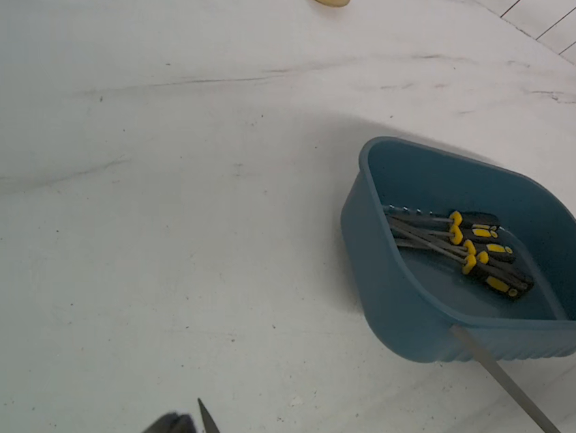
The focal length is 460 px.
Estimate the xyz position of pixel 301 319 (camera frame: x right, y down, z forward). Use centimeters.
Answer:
(1.4, 6.9, 34.6)

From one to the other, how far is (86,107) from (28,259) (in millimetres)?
94

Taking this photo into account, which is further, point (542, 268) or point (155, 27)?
point (542, 268)

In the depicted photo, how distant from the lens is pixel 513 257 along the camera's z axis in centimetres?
42.9

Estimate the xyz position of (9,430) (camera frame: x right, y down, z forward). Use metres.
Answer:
(-0.129, 0.095, 0.273)

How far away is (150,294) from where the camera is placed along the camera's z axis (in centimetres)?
31.4

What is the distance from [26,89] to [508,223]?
0.415 metres

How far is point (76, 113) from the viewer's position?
327 mm

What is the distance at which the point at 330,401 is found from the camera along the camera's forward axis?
1.106ft

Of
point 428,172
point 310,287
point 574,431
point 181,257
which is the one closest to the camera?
point 181,257

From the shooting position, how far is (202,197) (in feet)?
1.126

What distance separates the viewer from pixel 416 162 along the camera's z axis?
14.80 inches

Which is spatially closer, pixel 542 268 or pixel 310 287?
pixel 310 287

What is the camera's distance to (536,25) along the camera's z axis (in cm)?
60.8

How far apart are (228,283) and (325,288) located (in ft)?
0.239

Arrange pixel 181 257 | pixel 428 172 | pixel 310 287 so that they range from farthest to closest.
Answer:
pixel 428 172
pixel 310 287
pixel 181 257

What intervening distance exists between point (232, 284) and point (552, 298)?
309 millimetres

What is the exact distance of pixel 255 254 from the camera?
34.6 cm

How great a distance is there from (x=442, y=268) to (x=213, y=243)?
19.7cm

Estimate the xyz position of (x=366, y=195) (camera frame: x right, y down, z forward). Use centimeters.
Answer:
(5.6, -1.4, 31.6)

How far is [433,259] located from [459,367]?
8.9 centimetres

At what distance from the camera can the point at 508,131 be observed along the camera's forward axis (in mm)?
520

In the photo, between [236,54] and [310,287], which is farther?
[236,54]
